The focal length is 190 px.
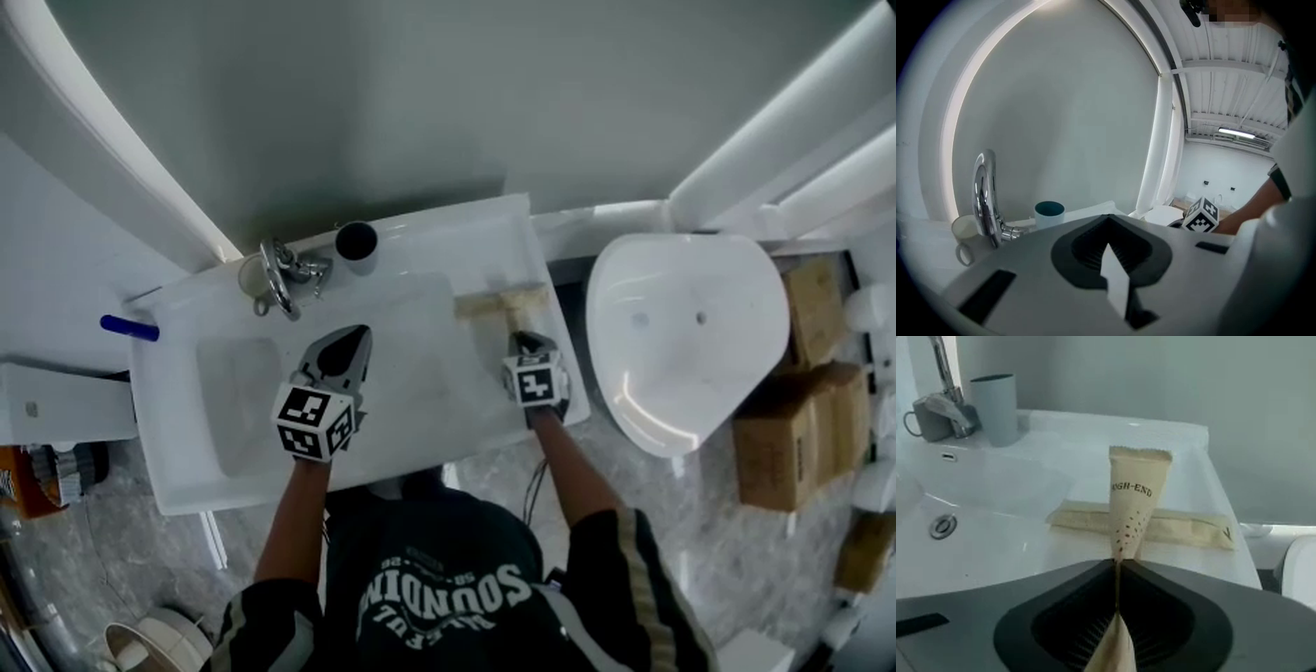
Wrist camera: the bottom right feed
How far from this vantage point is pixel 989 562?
0.294 meters

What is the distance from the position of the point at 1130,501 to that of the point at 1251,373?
454 millimetres

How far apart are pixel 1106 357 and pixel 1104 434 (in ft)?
0.649

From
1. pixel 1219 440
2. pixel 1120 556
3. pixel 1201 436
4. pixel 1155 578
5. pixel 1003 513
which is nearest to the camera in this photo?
pixel 1155 578

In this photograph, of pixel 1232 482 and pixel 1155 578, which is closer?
pixel 1155 578

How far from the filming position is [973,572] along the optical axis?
0.917 ft

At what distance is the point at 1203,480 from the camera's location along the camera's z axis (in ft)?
0.862

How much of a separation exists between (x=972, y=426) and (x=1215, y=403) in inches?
21.52

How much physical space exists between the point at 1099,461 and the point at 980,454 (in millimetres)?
226

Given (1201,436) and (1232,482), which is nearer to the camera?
(1201,436)

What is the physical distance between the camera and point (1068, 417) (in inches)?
13.45

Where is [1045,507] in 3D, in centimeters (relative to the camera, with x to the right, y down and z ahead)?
(-10.9, 0.9, 34.2)

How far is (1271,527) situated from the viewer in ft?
1.696

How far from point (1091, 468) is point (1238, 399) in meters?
0.379

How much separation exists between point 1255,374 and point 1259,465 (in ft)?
0.856

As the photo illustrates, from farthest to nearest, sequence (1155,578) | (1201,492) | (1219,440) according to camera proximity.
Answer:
1. (1219,440)
2. (1201,492)
3. (1155,578)

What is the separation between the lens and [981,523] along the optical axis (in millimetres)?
347

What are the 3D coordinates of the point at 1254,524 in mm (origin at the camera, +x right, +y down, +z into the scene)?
(476, 86, 528)

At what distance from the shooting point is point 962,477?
34.3cm

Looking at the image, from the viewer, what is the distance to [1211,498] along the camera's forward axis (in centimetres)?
23.6

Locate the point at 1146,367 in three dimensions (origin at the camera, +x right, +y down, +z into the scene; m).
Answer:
(0.087, -0.301, 0.347)

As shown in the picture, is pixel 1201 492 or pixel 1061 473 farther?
pixel 1061 473

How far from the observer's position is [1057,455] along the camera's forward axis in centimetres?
32.5
